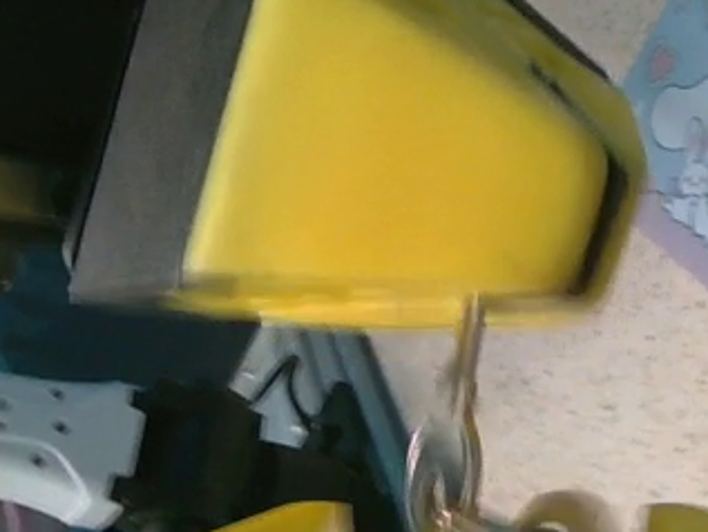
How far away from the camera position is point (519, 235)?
77 millimetres

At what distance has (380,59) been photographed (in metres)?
0.08

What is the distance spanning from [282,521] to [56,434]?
396 millimetres

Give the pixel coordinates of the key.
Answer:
(472, 343)

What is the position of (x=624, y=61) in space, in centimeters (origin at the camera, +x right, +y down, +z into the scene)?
(14.1, -10.7, 44.0)

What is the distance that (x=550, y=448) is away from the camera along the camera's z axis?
1.308 ft

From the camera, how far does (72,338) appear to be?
2.634 ft

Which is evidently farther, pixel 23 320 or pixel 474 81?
pixel 23 320

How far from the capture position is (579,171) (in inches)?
2.97

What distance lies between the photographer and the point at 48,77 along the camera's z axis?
12.6 cm

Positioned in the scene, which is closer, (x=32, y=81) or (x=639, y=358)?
(x=32, y=81)

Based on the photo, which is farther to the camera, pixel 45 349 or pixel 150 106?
pixel 45 349

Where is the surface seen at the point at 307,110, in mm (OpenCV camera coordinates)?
(-4, -14, 81)

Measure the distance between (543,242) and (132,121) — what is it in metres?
0.06

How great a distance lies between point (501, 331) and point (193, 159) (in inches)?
15.45

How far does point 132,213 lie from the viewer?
10.2cm

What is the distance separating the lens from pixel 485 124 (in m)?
0.08
